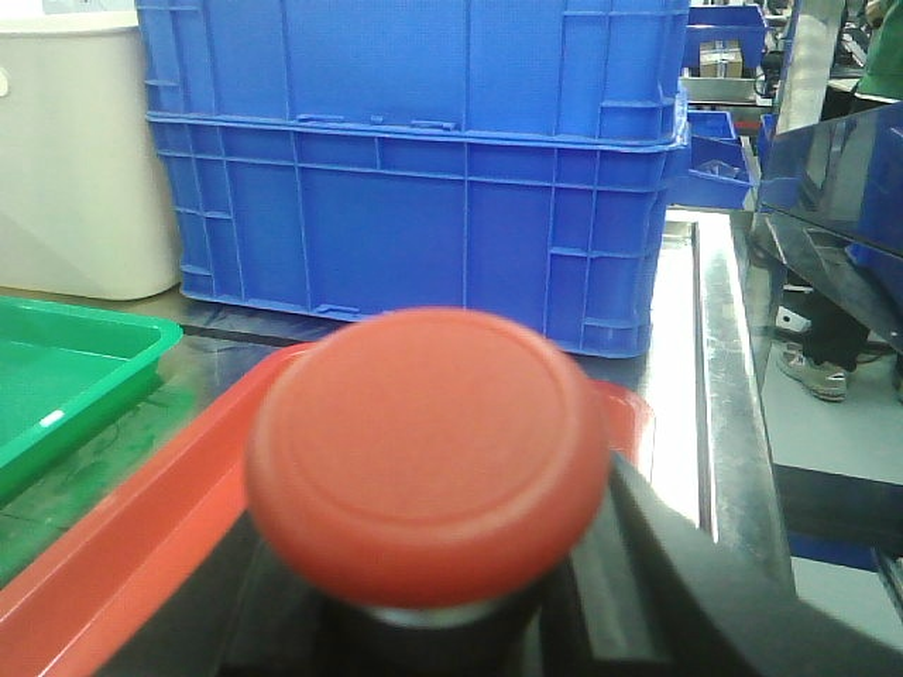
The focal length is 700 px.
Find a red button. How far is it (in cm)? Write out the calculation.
Pixel: (428, 454)
Edges: (247, 458), (608, 458)
Size in pixels = 608 - 247 = 361 px
Real size: about 3.9 cm
Depth = focal length * real size / size in pixels = 700 * 3.9 / 361 = 7.6 cm
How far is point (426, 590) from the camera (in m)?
0.07
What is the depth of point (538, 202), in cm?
49.6
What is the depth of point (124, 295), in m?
0.63
